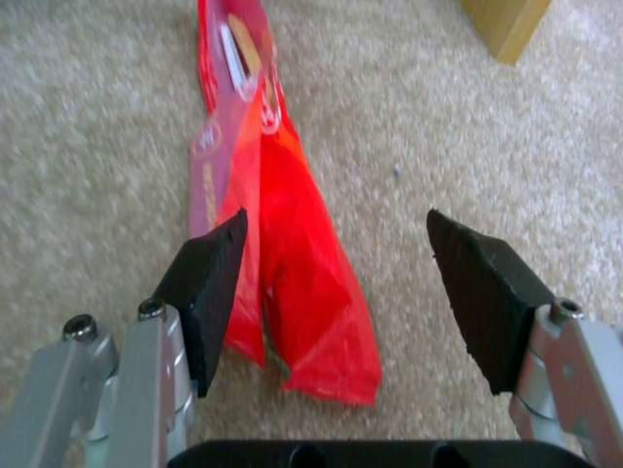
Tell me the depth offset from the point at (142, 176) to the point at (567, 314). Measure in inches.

-3.6 inches

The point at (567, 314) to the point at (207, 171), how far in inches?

5.8 inches

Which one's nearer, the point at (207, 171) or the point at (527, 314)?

the point at (527, 314)

